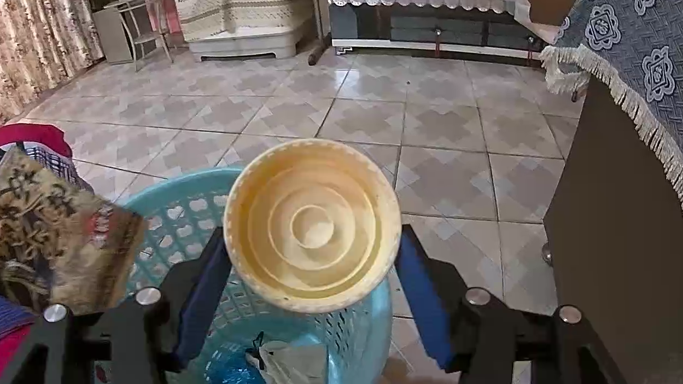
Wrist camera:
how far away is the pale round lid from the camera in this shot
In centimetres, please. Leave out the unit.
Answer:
12.4
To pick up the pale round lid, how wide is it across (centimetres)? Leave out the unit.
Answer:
6.1
